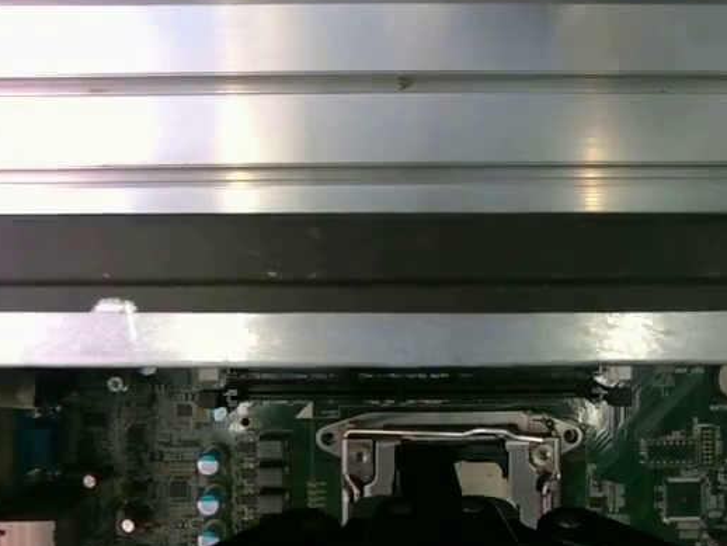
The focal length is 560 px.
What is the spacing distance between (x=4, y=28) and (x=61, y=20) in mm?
24

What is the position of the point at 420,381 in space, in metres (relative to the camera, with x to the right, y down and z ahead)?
(0.021, 0.040, 0.209)

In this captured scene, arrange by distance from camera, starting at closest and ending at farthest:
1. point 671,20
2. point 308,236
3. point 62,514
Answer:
1. point 308,236
2. point 62,514
3. point 671,20

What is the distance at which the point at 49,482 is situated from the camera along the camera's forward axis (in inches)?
8.50

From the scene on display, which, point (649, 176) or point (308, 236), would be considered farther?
point (649, 176)

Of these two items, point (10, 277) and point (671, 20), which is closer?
point (10, 277)

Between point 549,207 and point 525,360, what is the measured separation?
18.7 centimetres

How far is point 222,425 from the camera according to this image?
0.719 feet

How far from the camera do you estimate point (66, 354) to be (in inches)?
2.73

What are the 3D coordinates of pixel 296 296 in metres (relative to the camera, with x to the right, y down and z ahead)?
(-0.008, 0.003, 0.068)

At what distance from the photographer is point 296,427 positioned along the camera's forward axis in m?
0.218

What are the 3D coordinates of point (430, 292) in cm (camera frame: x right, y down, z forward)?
(0.8, 0.2, 6.7)

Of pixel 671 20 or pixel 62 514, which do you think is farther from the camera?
pixel 671 20

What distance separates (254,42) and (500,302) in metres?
0.212

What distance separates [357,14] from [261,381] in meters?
0.159

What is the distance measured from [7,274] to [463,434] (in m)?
0.176

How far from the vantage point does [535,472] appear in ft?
0.688

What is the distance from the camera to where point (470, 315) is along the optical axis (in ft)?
0.220

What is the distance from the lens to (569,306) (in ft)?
0.219

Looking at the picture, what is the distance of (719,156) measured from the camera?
23.5 centimetres

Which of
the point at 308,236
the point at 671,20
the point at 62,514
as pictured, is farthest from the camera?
the point at 671,20

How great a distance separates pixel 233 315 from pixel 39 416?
189mm

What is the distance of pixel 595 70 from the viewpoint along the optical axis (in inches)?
9.24
